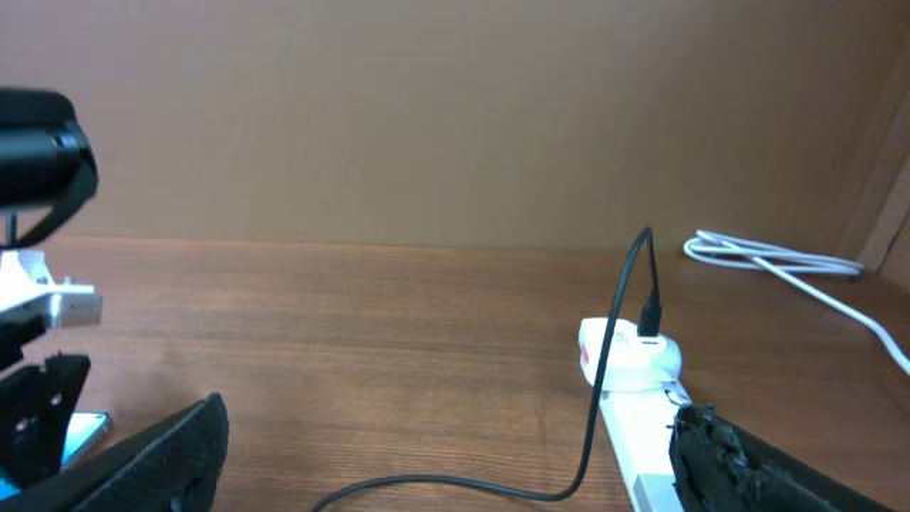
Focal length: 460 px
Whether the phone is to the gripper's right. no
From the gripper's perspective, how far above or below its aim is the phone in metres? down by 0.175
